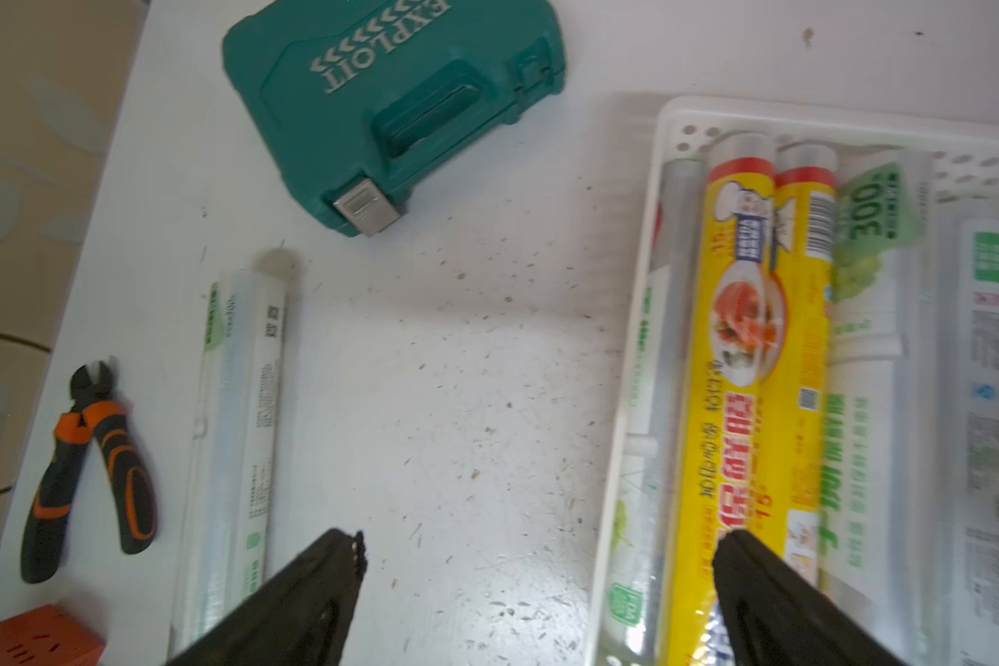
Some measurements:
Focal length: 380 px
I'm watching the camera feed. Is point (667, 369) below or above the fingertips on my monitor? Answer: Point (667, 369) appears above the fingertips in the picture.
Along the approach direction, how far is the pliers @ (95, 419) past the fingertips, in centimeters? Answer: About 18.1 cm along the axis.
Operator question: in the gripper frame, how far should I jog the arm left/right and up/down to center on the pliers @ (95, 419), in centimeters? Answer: You'd move 35.9 cm left and 10.7 cm down.
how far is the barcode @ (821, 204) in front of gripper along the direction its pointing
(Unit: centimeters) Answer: 17.4 cm more.
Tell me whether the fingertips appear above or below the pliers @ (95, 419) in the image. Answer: In the image, the fingertips are below the pliers @ (95, 419).
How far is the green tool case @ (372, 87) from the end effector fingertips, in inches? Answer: Something like 12.9 in.
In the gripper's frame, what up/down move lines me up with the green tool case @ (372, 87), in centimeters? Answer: Go 11.7 cm up.
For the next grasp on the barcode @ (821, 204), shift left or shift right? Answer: Right, that's it.
